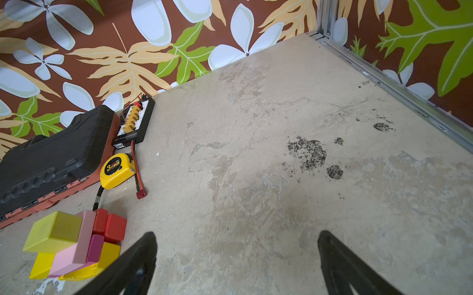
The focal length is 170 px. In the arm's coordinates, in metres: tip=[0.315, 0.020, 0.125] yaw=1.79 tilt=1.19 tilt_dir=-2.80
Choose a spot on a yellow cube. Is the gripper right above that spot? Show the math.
Yellow cube: at (53, 235)
Going straight down, the gripper lands at: (266, 266)
Gap right in the picture ≈ -0.207 m
Gap up in the picture ≈ 0.026 m
Picture right, in the arm's axes = (cos(yaw), sin(yaw)) = (cos(1.79), sin(1.79)) = (-0.217, 0.976)
Picture up, in the arm's axes = (-sin(yaw), cos(yaw)) = (-0.976, -0.217)
Move = gap right × picture right + gap up × picture up = -0.207 × (-0.217, 0.976) + 0.026 × (-0.976, -0.217) = (0.020, -0.208) m
New position = tip + move = (0.315, 0.020) + (0.020, -0.208) = (0.335, -0.188) m
Distance to move = √(0.020² + (-0.208)²) = 0.209 m
Lined up (within 0.02 m)? 0.209 ≥ 0.02, so no
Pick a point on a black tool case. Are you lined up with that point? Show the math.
Black tool case: at (48, 162)
Going straight down, the gripper lands at: (266, 266)
Gap right in the picture ≈ -0.385 m
Gap up in the picture ≈ 0.165 m
Picture right, in the arm's axes = (cos(yaw), sin(yaw)) = (cos(1.79), sin(1.79)) = (-0.217, 0.976)
Picture up, in the arm's axes = (-sin(yaw), cos(yaw)) = (-0.976, -0.217)
Move = gap right × picture right + gap up × picture up = -0.385 × (-0.217, 0.976) + 0.165 × (-0.976, -0.217) = (-0.077, -0.412) m
New position = tip + move = (0.315, 0.020) + (-0.077, -0.412) = (0.238, -0.392) m
Distance to move = √((-0.077)² + (-0.412)²) = 0.419 m
Lined up (within 0.02 m)? 0.419 ≥ 0.02, so no
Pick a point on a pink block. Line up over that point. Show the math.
Pink block: at (69, 259)
Going straight down, the gripper lands at: (266, 266)
Gap right in the picture ≈ -0.208 m
Gap up in the picture ≈ 0.008 m
Picture right, in the arm's axes = (cos(yaw), sin(yaw)) = (cos(1.79), sin(1.79)) = (-0.217, 0.976)
Picture up, in the arm's axes = (-sin(yaw), cos(yaw)) = (-0.976, -0.217)
Move = gap right × picture right + gap up × picture up = -0.208 × (-0.217, 0.976) + 0.008 × (-0.976, -0.217) = (0.037, -0.205) m
New position = tip + move = (0.315, 0.020) + (0.037, -0.205) = (0.352, -0.185) m
Distance to move = √(0.037² + (-0.205)²) = 0.208 m
Lined up to begin with (within 0.02 m)? 0.208 ≥ 0.02, so no
